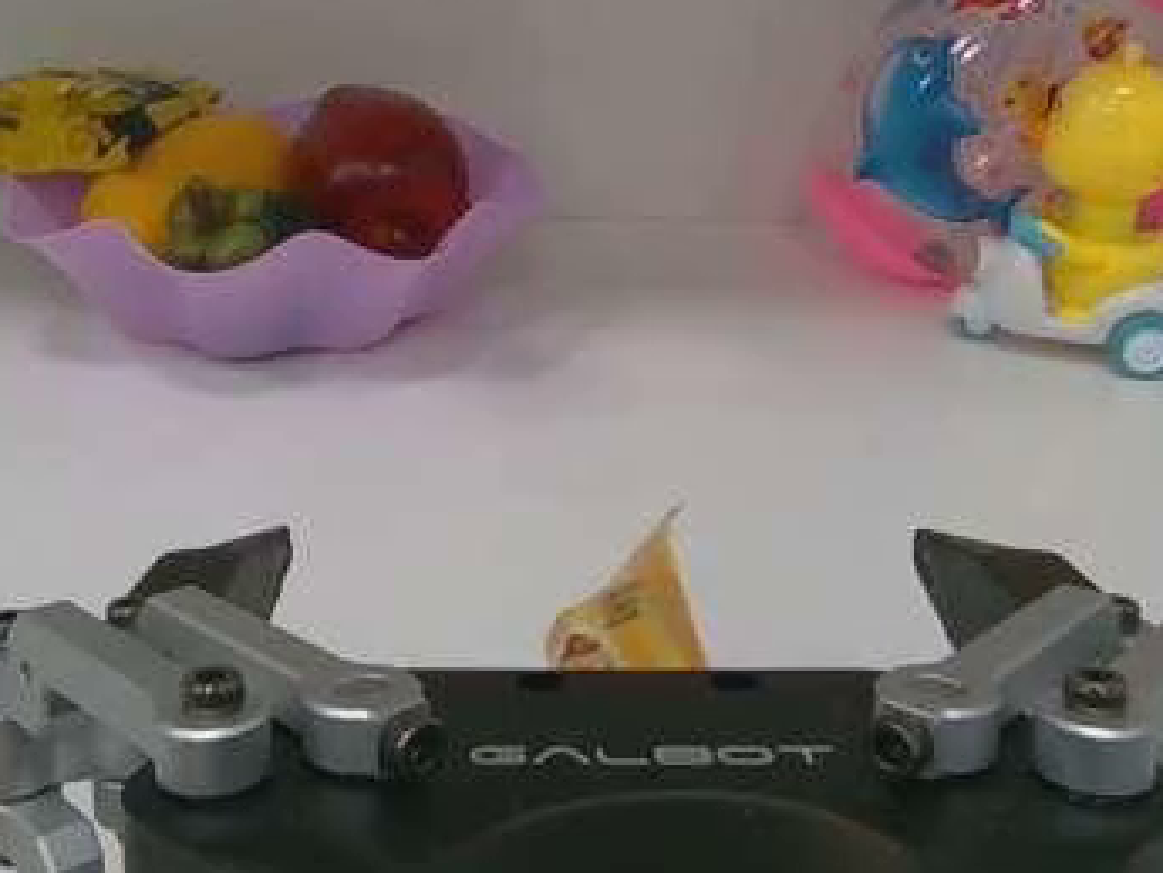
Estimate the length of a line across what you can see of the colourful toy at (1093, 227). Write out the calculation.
True size ≈ 11.4 cm
Opposite edges: (1066, 338), (1139, 50)
Size in pixels = √((1139 − 1066)² + (338 − 50)²) = 297 px
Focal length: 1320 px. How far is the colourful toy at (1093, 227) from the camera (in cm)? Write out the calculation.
Distance = focal length × true size ÷ size in pixels = 1320 × 11.4 ÷ 297 = 50.7 cm
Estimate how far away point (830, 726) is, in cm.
13.7
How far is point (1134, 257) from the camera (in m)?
0.508
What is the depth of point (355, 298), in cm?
47.1
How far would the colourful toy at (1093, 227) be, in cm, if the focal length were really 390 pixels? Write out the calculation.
Distance = focal length × true size ÷ size in pixels = 390 × 11.4 ÷ 297 = 15.0 cm
